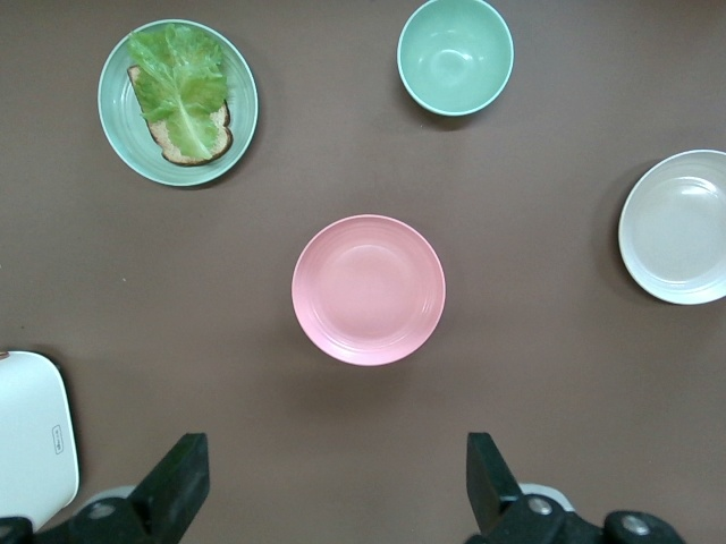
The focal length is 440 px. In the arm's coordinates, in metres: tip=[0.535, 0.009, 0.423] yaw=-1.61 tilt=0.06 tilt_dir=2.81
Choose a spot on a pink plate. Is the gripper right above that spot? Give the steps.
Pink plate: pixel (368, 289)
Where the gripper would land: (365, 275)
Error right in the image ≈ 0.004 m
Error up in the image ≈ -0.019 m
Image right, in the arm's axes = (cos(yaw), sin(yaw)) = (cos(-1.61), sin(-1.61)) = (-0.039, -0.999)
Image up, in the arm's axes = (-sin(yaw), cos(yaw)) = (0.999, -0.039)
Move = error right * image right + error up * image up = 0.004 * (-0.039, -0.999) + (-0.019) * (0.999, -0.039) = (-0.019, -0.003) m
Goal = tip + move = (0.535, 0.009) + (-0.019, -0.003) = (0.516, 0.006) m
Length of the move = sqrt((-0.019)^2 + (-0.003)^2) = 0.019 m
Lined up (within 0.02 m)? 0.019 < 0.02, so yes
